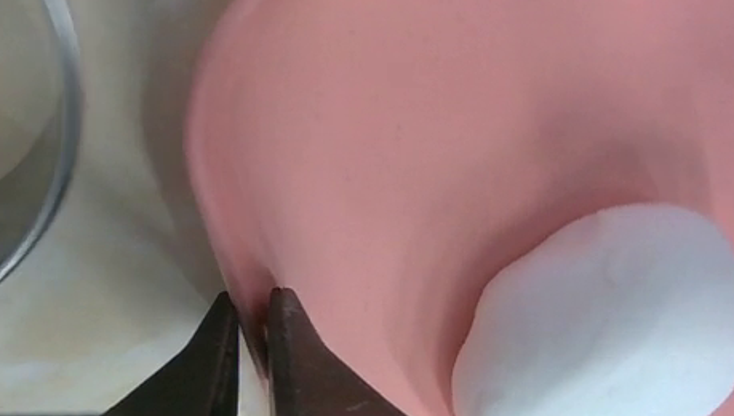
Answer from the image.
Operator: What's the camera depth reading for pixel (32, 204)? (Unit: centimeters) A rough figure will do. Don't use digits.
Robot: twelve centimetres
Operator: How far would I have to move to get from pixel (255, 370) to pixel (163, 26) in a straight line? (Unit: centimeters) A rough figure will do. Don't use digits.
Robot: six centimetres
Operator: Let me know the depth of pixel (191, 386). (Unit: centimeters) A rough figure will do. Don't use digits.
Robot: nine centimetres
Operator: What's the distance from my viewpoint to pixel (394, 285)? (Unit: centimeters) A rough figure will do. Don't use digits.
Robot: seventeen centimetres
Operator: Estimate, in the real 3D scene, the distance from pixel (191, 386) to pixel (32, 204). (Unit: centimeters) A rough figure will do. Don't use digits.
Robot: six centimetres
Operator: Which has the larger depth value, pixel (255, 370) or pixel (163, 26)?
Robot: pixel (163, 26)
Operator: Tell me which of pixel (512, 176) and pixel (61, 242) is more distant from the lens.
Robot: pixel (512, 176)
